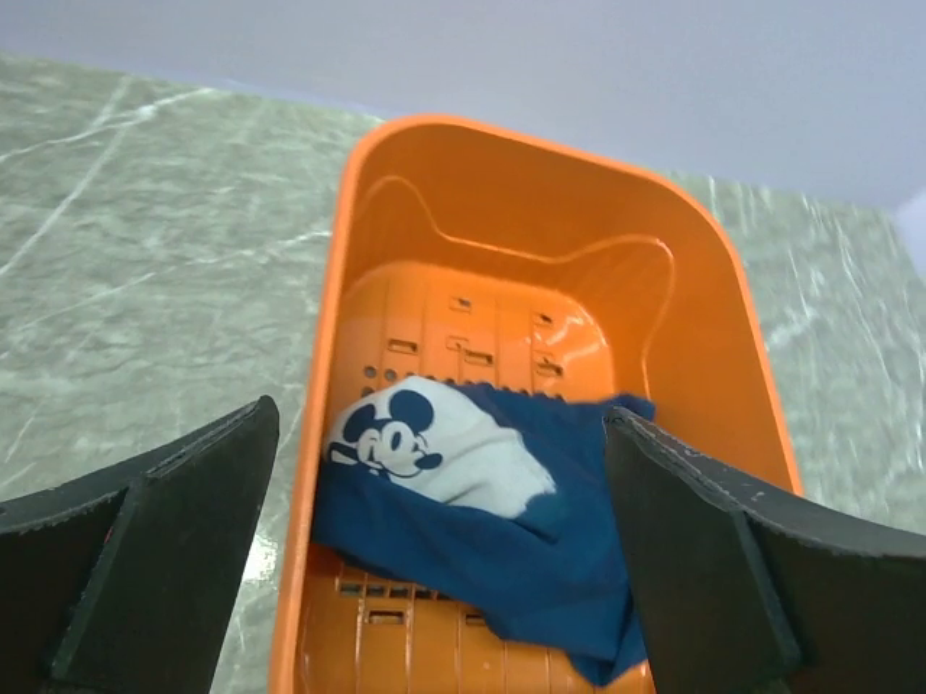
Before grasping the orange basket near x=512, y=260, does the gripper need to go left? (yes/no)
No

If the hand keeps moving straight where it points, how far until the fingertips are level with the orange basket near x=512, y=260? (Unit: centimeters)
28.1 cm

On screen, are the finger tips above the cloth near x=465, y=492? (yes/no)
Yes

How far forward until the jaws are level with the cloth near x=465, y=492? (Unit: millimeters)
62 mm

